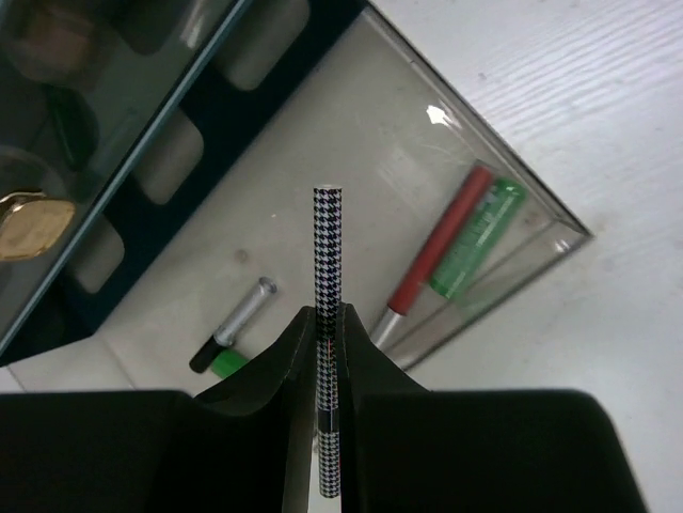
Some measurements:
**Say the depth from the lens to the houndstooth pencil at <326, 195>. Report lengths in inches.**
5.2 inches

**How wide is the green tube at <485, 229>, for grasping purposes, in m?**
0.018 meters

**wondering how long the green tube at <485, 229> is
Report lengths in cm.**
6.9 centimeters

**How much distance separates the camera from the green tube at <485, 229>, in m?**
0.213 meters

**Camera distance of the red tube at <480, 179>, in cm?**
21.3 centimeters

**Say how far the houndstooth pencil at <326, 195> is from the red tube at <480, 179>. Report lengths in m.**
0.112 meters

